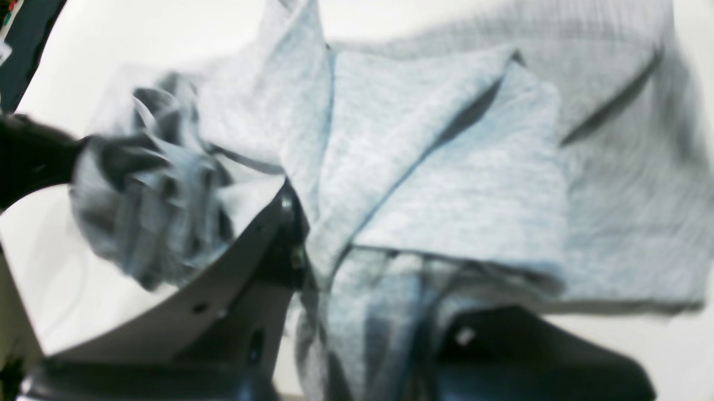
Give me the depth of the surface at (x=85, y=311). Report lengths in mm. About 305 millimetres from the camera.
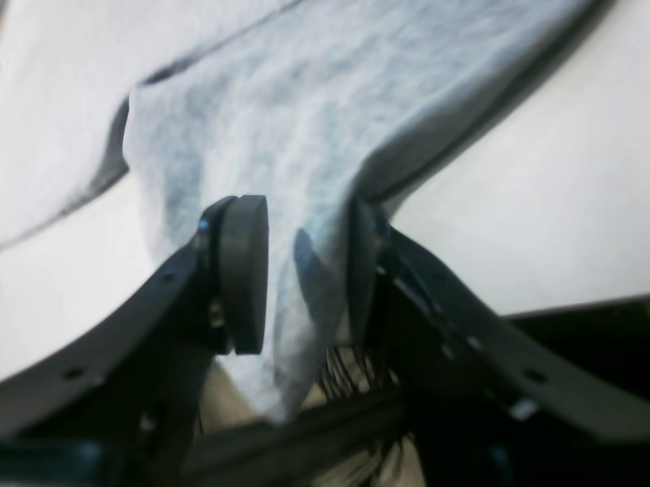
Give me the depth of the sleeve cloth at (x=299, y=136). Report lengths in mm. About 157 millimetres from the camera.
